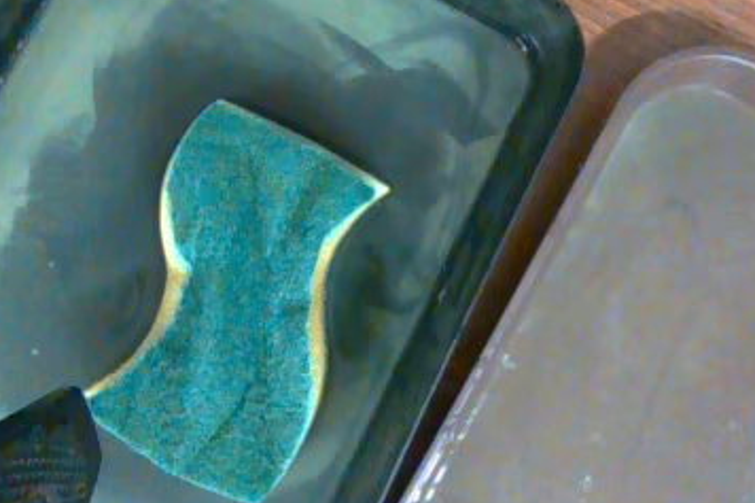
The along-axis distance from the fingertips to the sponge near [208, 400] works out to 0.09 metres.
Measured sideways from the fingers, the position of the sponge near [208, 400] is 0.07 metres left.
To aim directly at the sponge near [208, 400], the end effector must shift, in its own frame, down.
